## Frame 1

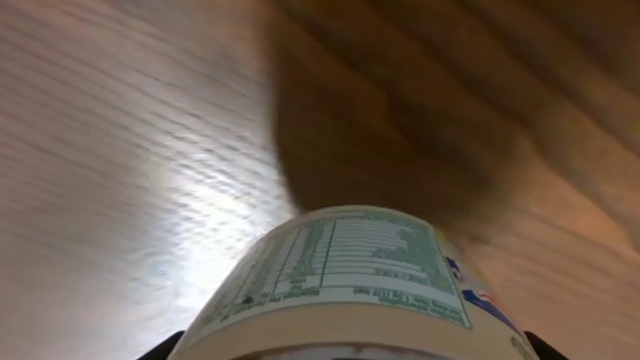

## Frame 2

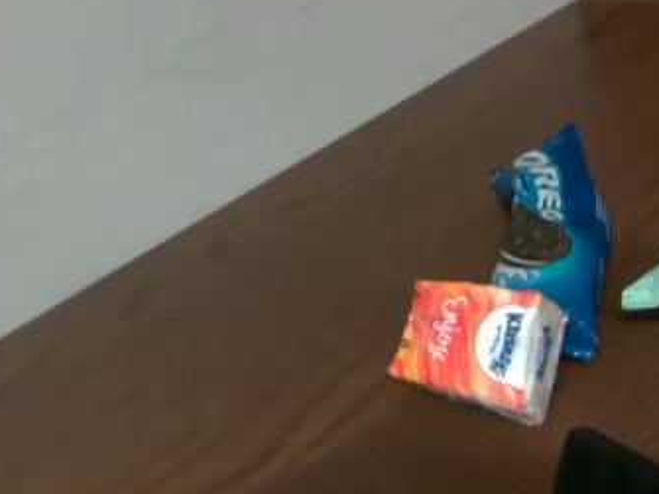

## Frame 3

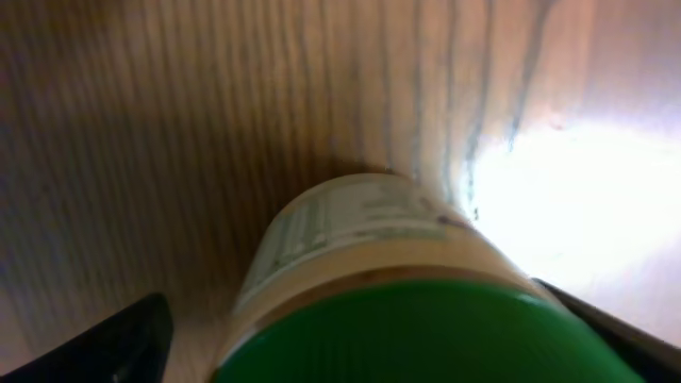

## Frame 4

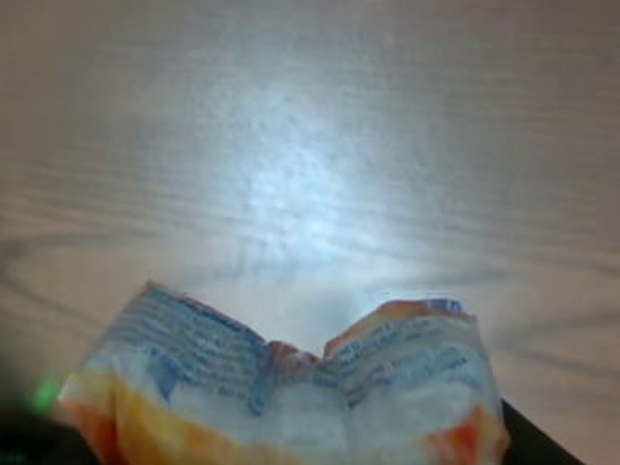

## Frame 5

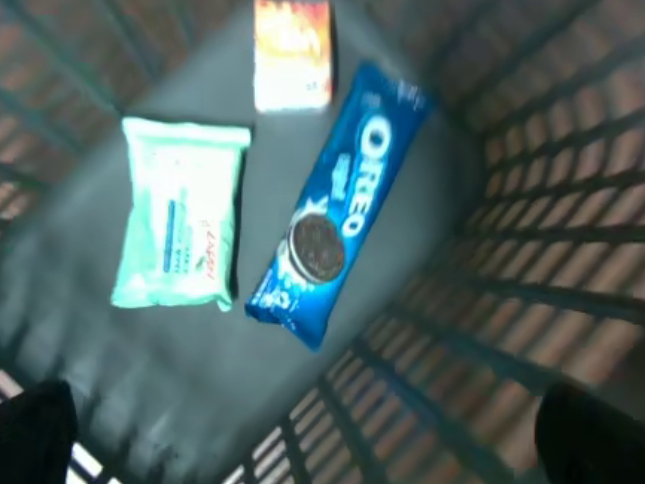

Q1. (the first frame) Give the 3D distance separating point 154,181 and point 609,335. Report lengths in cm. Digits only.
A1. 17.6

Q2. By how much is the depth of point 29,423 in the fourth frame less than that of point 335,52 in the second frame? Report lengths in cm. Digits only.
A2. 22.3

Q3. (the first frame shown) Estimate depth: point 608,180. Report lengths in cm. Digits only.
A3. 13.3

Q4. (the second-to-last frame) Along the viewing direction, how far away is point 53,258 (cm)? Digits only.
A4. 30.0

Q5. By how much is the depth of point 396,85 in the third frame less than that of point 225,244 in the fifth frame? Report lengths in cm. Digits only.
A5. 23.6

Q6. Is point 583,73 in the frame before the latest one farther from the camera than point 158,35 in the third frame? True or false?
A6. True

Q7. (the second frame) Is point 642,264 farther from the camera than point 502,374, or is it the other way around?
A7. point 642,264

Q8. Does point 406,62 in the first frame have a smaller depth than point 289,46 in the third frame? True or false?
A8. False

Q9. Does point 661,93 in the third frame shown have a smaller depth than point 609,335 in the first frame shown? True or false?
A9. True

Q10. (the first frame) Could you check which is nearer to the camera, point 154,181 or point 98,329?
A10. point 154,181

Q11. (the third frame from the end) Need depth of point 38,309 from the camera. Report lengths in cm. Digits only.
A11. 11.8

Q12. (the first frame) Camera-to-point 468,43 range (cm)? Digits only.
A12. 11.8

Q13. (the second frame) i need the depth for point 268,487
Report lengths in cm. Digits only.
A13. 32.0

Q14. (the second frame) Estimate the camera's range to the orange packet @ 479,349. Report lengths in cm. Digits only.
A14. 29.7

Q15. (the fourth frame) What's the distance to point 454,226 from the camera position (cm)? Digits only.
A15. 25.6

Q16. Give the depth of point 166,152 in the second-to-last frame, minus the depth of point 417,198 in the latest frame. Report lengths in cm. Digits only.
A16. -12.0

